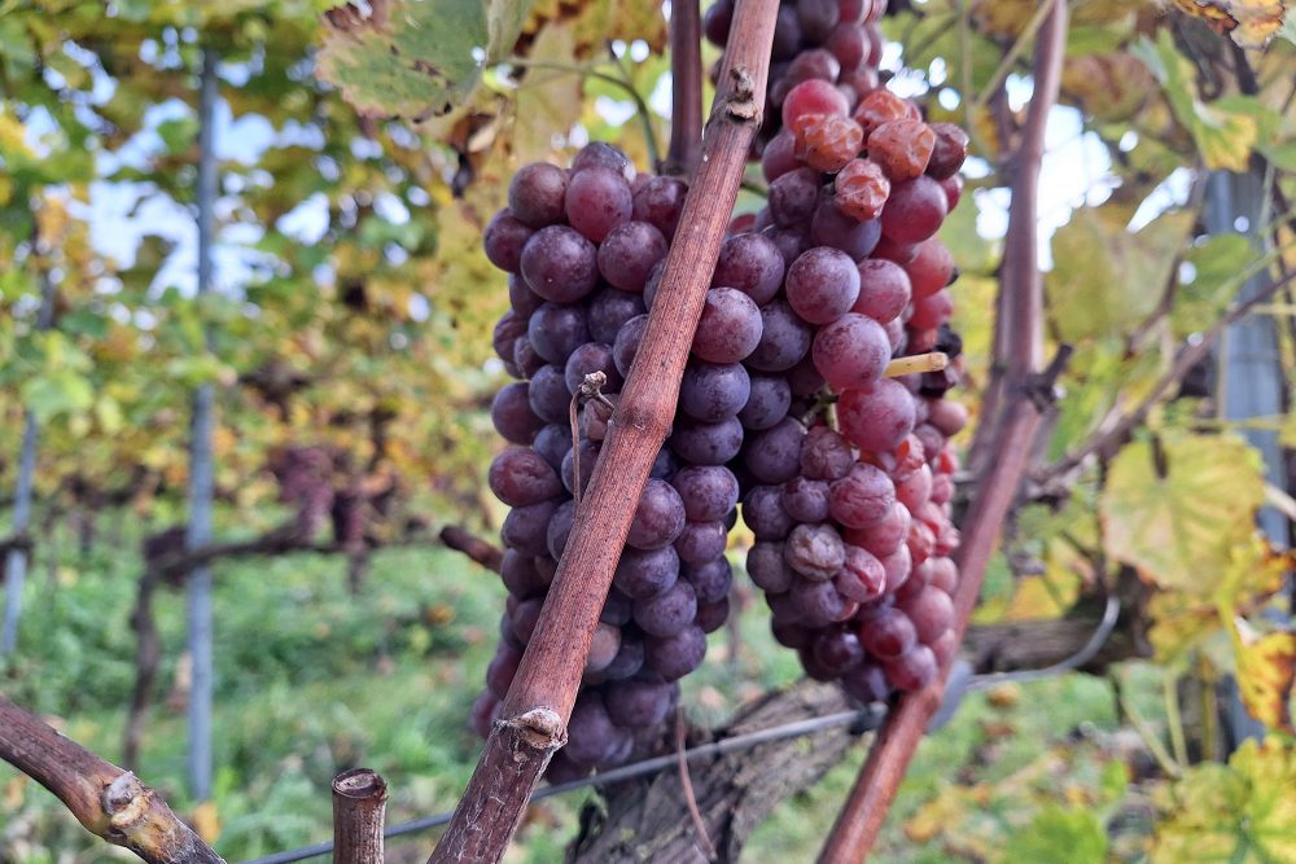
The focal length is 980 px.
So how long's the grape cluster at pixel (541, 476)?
About 0.121 m.
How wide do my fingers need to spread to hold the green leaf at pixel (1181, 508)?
About 0.067 m.
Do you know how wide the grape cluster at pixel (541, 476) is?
About 0.048 m.
